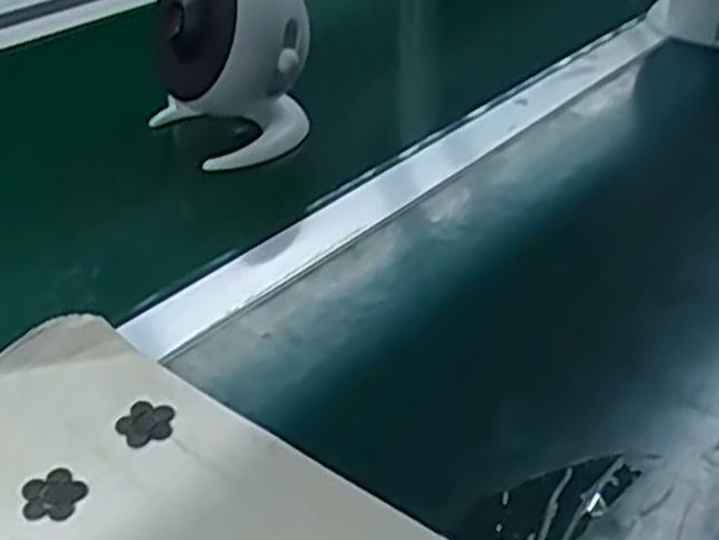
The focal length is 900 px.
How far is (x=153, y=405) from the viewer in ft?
1.417

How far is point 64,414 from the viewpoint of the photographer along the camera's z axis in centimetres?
42.5

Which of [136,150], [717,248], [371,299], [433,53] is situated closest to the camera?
[371,299]

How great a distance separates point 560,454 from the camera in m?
0.409

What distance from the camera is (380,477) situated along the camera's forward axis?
1.294ft

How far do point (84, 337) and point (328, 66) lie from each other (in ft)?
3.638

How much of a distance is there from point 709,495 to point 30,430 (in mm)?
305

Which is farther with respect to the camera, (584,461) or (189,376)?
(189,376)

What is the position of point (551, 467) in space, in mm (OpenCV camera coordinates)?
(86, 89, 404)

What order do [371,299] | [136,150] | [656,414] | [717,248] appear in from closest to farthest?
[656,414] < [371,299] < [717,248] < [136,150]

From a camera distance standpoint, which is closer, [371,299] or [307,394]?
[307,394]

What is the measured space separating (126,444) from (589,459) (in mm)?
210

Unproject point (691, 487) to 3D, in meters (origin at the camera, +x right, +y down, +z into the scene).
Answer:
(0.145, 0.095, 0.391)

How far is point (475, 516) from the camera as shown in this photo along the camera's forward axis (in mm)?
381

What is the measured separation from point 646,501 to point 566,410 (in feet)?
0.191

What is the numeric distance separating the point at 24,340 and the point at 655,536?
12.33 inches

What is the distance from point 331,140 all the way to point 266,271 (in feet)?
3.011

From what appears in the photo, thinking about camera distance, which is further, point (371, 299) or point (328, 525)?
point (371, 299)

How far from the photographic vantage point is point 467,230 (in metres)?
0.560

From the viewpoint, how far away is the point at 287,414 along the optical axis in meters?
0.429

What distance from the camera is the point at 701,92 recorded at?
84.5cm

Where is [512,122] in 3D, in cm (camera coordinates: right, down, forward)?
(11.9, -11.4, 69.6)

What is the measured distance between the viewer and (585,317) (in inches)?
18.64
